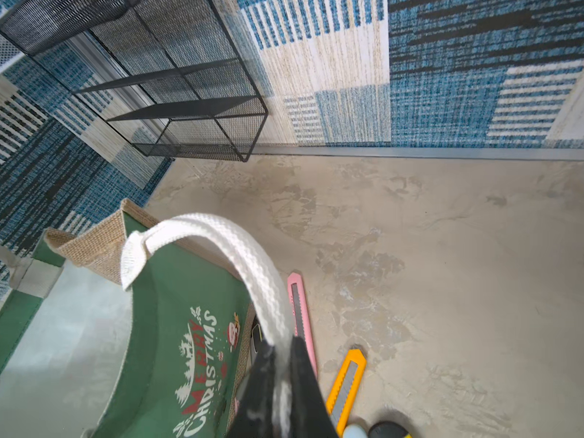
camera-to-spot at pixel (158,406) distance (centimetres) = 19.5
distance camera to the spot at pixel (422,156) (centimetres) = 44.0
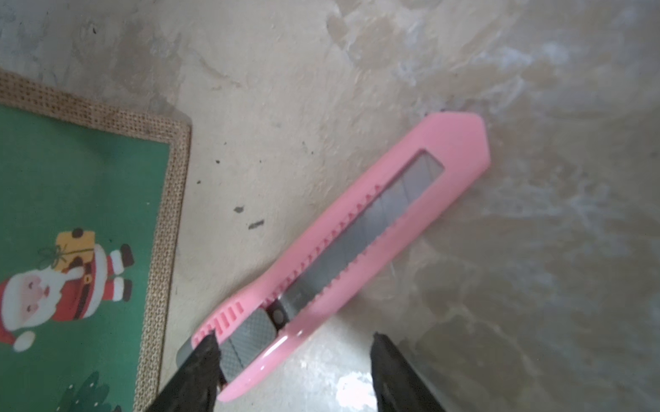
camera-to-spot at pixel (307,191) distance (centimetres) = 12.0
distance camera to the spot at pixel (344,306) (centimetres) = 11.4
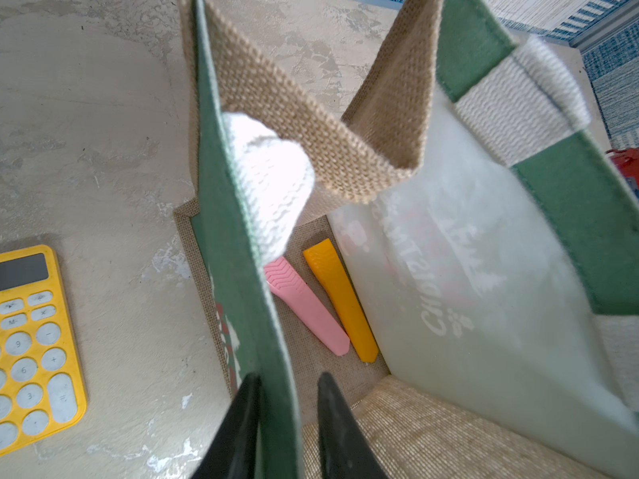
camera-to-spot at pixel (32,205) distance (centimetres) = 21.3
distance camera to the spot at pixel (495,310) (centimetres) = 16.9
